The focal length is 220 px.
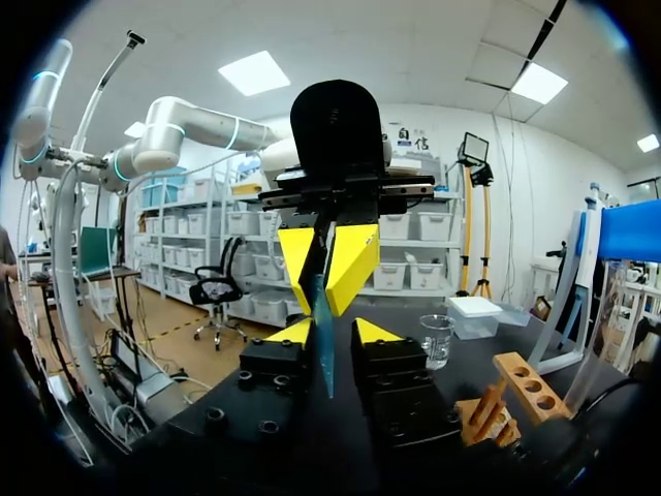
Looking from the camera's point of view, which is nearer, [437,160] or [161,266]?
[437,160]

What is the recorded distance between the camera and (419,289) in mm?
1727

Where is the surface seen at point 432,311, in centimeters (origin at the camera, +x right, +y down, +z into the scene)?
(29.3, 21.0, 58.5)

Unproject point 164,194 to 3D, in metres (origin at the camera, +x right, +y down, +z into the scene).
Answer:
(-2.537, -0.699, 2.475)

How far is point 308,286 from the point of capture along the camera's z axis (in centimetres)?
9.3

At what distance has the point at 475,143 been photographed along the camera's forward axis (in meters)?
1.353

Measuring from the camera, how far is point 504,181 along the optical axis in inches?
75.67

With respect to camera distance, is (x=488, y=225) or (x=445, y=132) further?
(x=445, y=132)

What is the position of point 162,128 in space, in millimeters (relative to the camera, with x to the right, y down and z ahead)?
(-392, -258, 330)

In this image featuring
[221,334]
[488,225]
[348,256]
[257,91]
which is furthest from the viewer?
[257,91]

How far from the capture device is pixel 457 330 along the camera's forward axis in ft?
1.350

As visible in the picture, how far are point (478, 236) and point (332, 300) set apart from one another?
96.83 inches

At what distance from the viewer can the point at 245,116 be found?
255.1cm

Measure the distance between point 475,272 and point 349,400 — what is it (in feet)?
7.559

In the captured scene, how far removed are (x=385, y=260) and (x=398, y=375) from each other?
6.574 ft

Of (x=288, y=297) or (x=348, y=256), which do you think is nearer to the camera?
(x=348, y=256)

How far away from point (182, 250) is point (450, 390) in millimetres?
2960

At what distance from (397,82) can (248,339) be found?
3.015 metres

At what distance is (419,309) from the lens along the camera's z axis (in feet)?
2.025

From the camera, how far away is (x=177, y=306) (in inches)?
89.41

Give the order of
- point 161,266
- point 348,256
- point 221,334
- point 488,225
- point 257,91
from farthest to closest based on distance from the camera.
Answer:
point 161,266
point 257,91
point 221,334
point 488,225
point 348,256

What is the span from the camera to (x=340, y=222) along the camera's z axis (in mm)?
110

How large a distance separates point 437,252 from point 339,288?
7.243 feet
